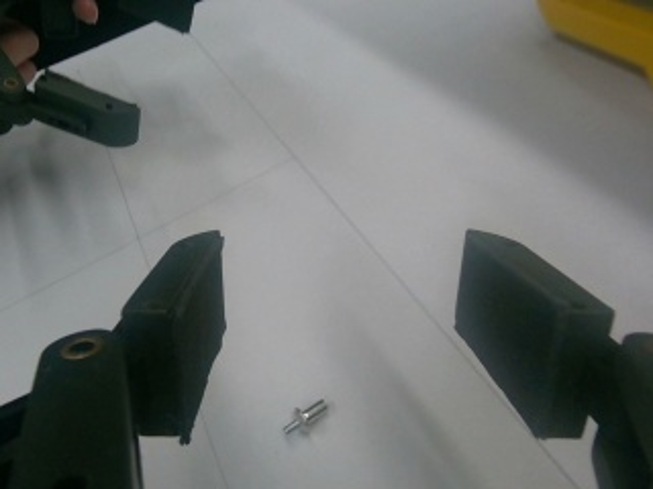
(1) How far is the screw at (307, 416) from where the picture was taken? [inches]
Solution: Roughly 5.9 in.
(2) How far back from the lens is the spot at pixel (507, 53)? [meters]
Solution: About 0.261 m from the camera.
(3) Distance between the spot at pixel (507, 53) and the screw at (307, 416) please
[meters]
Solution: Somewhere around 0.230 m.
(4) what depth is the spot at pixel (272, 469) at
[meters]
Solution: Close to 0.146 m.
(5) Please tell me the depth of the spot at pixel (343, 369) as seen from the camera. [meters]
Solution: Estimated at 0.164 m.
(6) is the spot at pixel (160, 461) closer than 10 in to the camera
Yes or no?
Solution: yes
